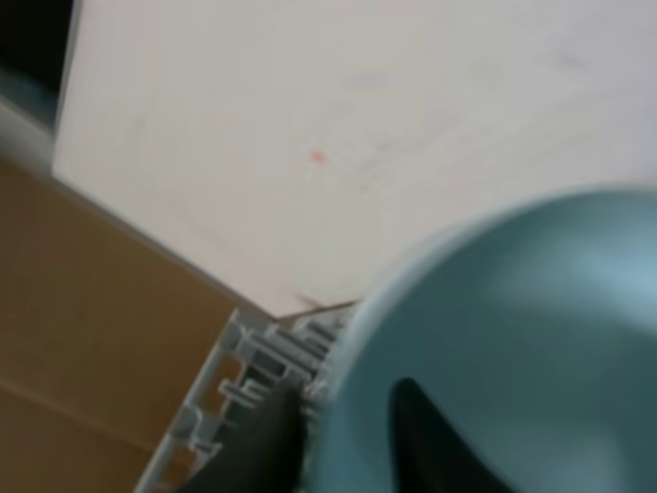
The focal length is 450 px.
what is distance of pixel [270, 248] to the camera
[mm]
473 millimeters.
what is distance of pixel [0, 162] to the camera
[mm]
504 millimeters.
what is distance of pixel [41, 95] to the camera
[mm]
509 millimeters.
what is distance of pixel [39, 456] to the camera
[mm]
471 millimeters.
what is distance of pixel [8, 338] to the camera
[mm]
477 millimeters.
